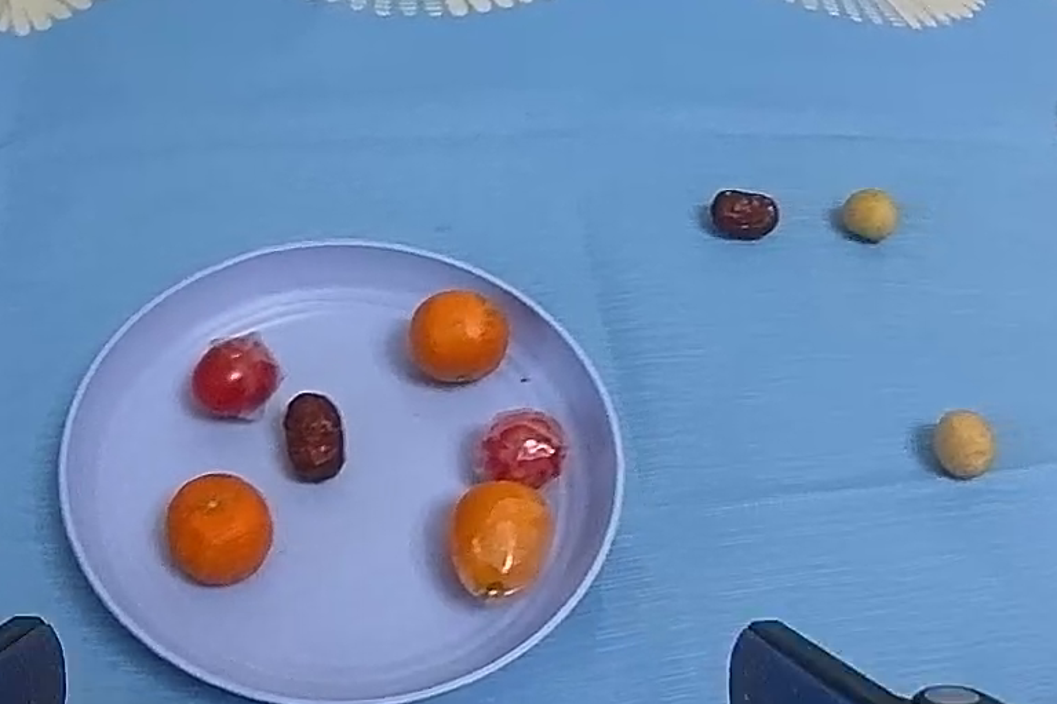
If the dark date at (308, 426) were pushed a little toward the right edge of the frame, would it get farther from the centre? no
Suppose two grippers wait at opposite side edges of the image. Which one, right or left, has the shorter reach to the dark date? left
